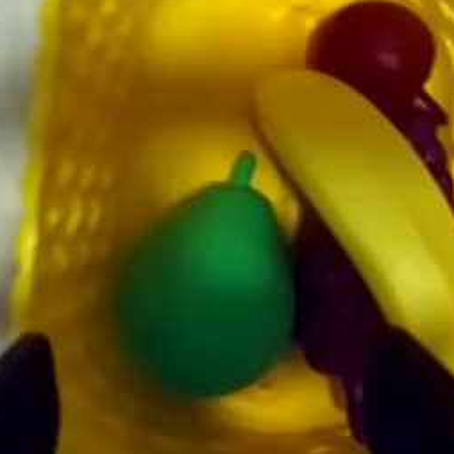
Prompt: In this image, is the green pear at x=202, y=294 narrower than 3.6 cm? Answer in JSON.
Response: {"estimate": false}

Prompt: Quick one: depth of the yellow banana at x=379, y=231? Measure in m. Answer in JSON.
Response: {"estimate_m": 0.203}

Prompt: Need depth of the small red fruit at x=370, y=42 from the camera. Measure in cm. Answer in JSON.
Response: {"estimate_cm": 24.0}

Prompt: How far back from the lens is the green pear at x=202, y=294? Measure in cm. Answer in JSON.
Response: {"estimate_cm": 20.9}

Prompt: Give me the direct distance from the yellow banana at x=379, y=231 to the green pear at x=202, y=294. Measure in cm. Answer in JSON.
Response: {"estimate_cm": 5.6}

